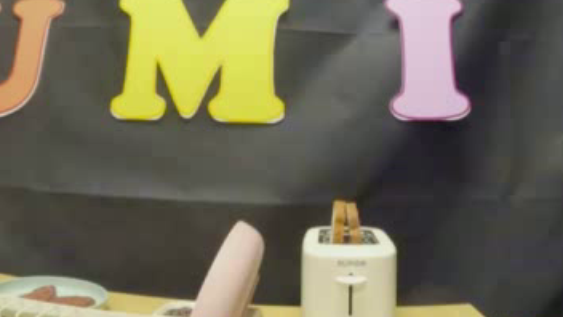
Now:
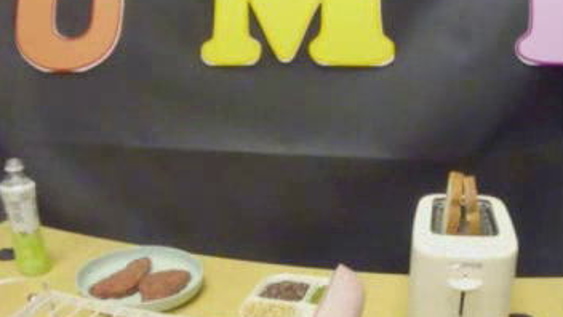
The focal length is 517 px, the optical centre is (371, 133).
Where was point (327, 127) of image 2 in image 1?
[220, 175]
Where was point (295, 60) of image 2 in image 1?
[195, 116]
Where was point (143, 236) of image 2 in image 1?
[45, 270]
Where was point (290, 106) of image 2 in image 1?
[189, 157]
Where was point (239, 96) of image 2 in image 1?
[142, 147]
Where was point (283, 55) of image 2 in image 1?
[185, 111]
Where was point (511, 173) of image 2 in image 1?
[390, 216]
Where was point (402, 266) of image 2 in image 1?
[293, 293]
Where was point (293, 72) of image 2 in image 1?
[193, 127]
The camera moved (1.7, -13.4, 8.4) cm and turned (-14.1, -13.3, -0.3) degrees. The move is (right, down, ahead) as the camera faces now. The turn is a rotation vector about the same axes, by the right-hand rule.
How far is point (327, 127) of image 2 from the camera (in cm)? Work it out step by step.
Same point in image 1: (220, 175)
Lens distortion: too large to triangulate
Depth by eye ≈ 88.2 cm
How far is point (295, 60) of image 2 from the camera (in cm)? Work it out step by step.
Same point in image 1: (195, 116)
Lens distortion: too large to triangulate
Depth by eye ≈ 86.6 cm
